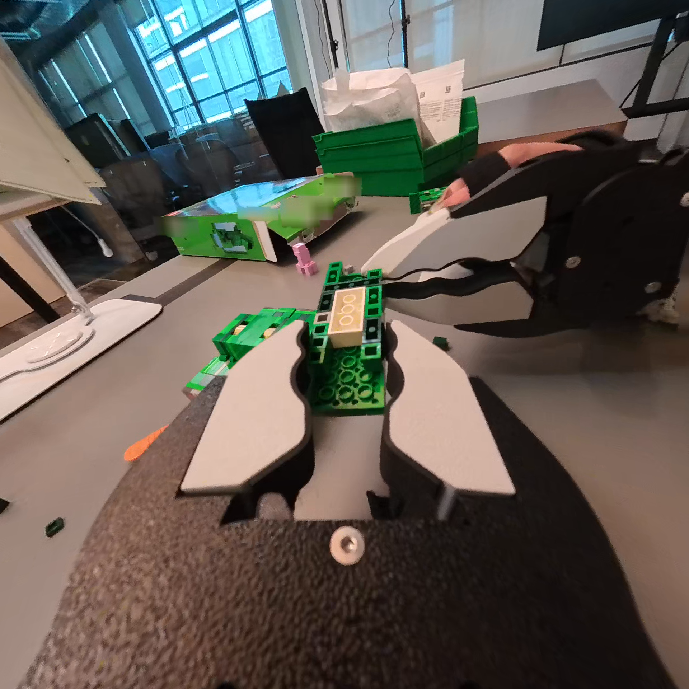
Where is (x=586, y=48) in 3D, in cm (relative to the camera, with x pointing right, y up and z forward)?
(221.5, 271.5, 264.9)

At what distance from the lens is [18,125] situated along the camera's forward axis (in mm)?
326

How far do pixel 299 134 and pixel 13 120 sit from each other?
1320 mm

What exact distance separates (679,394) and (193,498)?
25.0cm

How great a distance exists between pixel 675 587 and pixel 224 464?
174 mm

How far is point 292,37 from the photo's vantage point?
337.5 centimetres

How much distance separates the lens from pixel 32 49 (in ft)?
12.70

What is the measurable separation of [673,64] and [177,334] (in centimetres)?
428.7

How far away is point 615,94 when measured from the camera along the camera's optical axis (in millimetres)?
2726

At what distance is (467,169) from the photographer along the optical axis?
0.502 feet

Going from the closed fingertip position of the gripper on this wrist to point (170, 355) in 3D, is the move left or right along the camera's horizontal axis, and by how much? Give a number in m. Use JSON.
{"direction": "left", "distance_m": 0.189}

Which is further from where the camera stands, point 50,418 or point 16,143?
point 16,143

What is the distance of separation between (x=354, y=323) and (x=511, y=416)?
7.2cm

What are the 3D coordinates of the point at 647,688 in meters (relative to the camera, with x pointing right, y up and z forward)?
(0.041, -0.046, 0.039)

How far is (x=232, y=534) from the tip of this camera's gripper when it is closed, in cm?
10.4

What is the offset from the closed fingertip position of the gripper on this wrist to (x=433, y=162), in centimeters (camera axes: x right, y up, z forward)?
(16.7, 33.2, 39.8)

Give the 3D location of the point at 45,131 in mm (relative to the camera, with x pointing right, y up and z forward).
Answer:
(-363, 259, 351)

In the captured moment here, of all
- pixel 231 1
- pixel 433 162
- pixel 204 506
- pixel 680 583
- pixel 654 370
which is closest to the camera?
pixel 204 506

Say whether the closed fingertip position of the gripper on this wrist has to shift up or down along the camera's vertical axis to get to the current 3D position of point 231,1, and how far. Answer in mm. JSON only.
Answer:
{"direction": "up", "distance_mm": 4148}

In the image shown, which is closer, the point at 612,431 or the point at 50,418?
the point at 612,431

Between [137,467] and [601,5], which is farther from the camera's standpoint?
[601,5]

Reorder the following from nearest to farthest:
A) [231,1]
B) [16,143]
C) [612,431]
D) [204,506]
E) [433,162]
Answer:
[204,506], [612,431], [16,143], [433,162], [231,1]

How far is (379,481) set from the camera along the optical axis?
6.50 inches

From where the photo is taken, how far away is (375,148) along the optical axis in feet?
1.86

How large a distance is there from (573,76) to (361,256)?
4032 millimetres

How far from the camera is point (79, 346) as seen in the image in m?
0.36

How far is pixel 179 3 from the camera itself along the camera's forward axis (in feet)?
12.11
